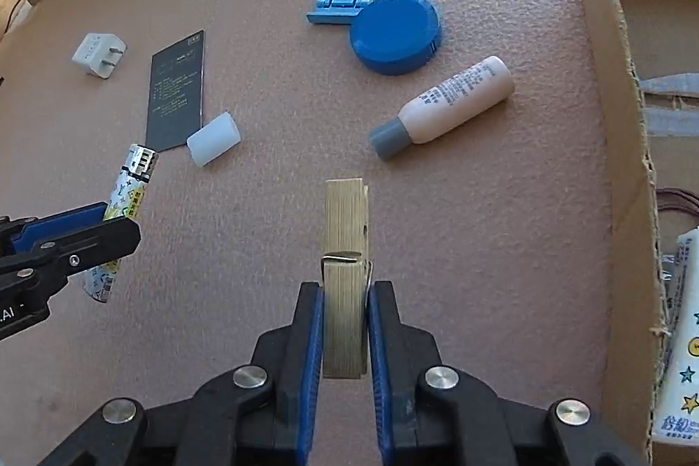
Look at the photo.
If the picture were gradually cropped from its right side, which of the lip balm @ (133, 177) or the sunscreen tube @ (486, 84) would survive longer?
the lip balm

Horizontally in the camera view, the space between the sunscreen tube and the wooden clothespin lies on which side of the wooden clothespin, left or right?
right

For the lip balm to come early in a sideways sweep across the picture, which side should the sweep start on, right or left?
left

Sorting objects by depth in ascending order, with depth measured from the camera, which comes last, the wooden clothespin or the lip balm?
the lip balm

If the picture were flipped upside down, would the lip balm be below the sunscreen tube?
no

